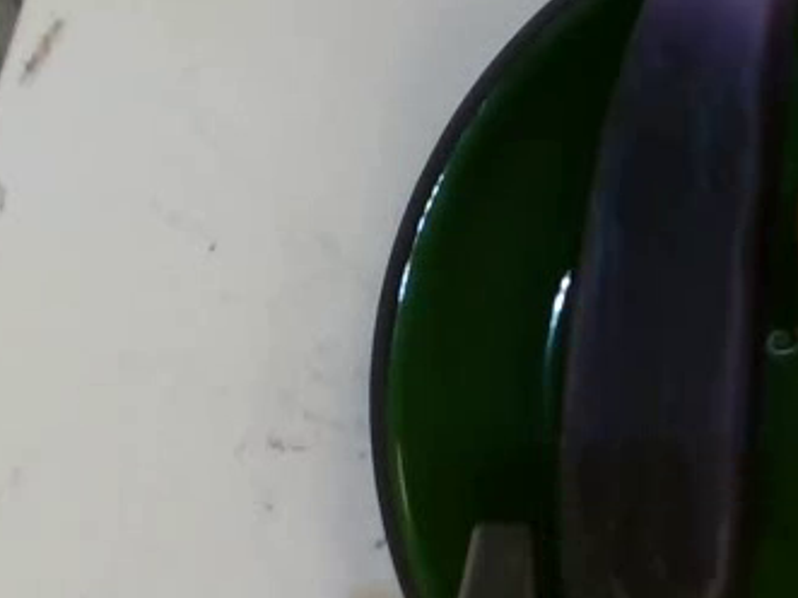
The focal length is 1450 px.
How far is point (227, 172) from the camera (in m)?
0.36
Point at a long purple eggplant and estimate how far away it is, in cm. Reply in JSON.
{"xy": [681, 312], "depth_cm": 28.1}
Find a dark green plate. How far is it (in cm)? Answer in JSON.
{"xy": [476, 295], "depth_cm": 32.7}
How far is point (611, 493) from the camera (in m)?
0.29
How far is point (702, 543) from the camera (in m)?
0.28
